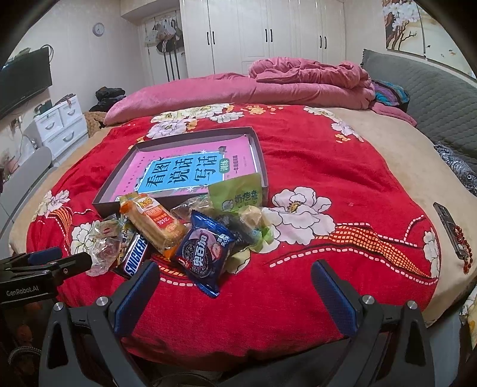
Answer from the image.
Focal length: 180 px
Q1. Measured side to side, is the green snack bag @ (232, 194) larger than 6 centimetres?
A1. no

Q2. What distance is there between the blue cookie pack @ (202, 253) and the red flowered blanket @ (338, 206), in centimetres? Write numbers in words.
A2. twenty centimetres

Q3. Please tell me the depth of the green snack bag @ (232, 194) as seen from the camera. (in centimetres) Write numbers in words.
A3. twenty-one centimetres

